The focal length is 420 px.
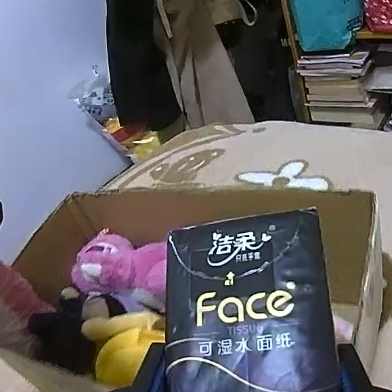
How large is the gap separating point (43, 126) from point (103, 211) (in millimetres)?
1040

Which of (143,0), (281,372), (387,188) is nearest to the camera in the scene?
(281,372)

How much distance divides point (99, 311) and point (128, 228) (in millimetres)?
87

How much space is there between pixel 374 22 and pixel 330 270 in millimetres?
918

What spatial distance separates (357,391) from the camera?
8.4 centimetres

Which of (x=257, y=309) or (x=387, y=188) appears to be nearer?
(x=257, y=309)

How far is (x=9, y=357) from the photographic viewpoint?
23.3cm

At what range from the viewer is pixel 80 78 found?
4.277ft

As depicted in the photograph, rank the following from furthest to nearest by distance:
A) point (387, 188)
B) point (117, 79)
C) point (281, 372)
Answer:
point (117, 79) → point (387, 188) → point (281, 372)

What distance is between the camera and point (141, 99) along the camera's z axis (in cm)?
120.5

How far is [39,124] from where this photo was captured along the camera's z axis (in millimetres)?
1247

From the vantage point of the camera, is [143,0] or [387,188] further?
[143,0]

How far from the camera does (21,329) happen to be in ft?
0.85

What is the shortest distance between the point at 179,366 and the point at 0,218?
0.11 m

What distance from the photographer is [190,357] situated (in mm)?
104

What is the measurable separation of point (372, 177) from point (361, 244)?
213 mm

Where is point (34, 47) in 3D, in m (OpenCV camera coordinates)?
(-0.509, -0.467, 1.177)

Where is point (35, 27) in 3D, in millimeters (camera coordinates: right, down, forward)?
(-508, -531, 1164)

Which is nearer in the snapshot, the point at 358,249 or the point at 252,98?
the point at 358,249

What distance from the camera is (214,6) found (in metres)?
1.12

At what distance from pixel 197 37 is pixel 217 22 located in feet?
0.24

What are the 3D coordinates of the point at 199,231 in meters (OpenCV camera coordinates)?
(0.001, 0.011, 0.126)

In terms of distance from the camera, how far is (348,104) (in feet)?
3.64
